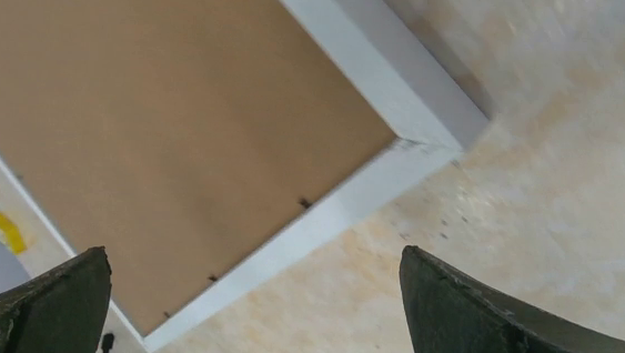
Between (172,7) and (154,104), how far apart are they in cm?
6.8

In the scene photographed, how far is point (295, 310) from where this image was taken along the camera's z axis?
0.333 metres

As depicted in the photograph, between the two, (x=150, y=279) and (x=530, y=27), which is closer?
(x=530, y=27)

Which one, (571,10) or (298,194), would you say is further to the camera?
(298,194)

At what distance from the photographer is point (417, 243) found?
240 millimetres

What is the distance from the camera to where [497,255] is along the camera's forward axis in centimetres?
21.8

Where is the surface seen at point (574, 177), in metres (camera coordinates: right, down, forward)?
(0.095, 0.000, 0.183)

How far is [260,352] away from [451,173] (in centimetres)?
25.6

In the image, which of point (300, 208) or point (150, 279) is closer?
point (300, 208)

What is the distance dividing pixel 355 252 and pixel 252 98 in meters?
0.103

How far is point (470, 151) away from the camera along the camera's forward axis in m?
0.202

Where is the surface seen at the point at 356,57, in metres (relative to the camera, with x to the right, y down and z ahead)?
(0.017, -0.047, 0.191)

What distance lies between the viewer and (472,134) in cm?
18.6

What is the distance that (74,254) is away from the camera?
1.676 feet

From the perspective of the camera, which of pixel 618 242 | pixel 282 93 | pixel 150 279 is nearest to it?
pixel 618 242

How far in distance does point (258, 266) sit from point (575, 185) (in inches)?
7.19

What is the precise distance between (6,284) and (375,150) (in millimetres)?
832

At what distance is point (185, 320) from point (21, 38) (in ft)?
0.874

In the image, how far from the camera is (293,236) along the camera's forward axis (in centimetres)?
26.4

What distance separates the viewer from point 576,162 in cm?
18.1

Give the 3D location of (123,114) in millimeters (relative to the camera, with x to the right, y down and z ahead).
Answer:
(-127, -41, 312)

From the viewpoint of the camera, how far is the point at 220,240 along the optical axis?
313 millimetres

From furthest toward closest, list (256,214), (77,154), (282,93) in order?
1. (77,154)
2. (256,214)
3. (282,93)
